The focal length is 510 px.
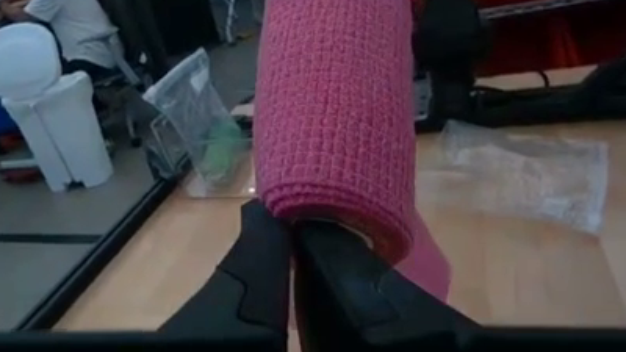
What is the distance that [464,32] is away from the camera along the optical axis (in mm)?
607

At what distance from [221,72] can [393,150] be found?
4000 millimetres

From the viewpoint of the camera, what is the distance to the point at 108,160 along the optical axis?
2.674 meters

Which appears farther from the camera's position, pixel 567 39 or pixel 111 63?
pixel 111 63

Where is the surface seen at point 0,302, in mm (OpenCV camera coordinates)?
(-1206, 496, 1847)

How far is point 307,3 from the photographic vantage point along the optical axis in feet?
0.406

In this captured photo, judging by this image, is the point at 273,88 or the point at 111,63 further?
the point at 111,63

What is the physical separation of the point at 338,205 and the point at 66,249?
2.280 meters

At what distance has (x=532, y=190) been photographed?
0.523 m

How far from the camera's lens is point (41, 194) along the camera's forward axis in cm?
265.9

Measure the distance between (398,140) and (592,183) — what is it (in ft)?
1.514

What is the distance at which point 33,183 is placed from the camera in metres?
2.820

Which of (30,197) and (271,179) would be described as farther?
(30,197)

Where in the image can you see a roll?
(338,58)

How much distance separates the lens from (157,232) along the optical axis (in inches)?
23.25

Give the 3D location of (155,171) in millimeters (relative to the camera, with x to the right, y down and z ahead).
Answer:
(-228, -6, 711)

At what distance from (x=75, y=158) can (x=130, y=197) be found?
401 mm

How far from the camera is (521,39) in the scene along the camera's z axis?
1.910 meters
